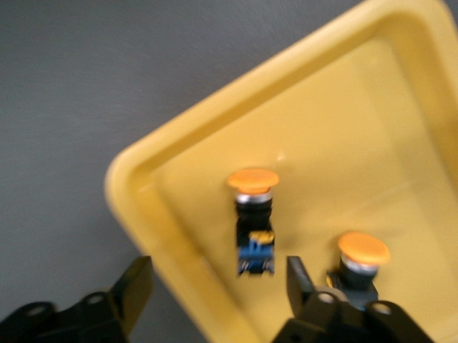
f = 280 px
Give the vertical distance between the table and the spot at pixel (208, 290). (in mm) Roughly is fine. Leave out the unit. 20
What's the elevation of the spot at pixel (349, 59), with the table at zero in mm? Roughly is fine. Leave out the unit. 0
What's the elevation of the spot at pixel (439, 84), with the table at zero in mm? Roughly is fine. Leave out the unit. 18
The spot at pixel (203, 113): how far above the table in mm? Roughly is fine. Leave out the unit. 29
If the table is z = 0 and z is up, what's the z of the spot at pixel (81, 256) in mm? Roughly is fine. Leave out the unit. 0
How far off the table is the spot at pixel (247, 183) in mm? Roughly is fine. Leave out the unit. 27
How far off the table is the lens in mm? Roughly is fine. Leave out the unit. 228
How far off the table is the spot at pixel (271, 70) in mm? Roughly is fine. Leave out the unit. 26
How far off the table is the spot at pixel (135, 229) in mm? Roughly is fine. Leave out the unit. 33
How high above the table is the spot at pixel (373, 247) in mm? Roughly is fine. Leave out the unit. 23
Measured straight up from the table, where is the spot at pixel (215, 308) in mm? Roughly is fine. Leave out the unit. 25
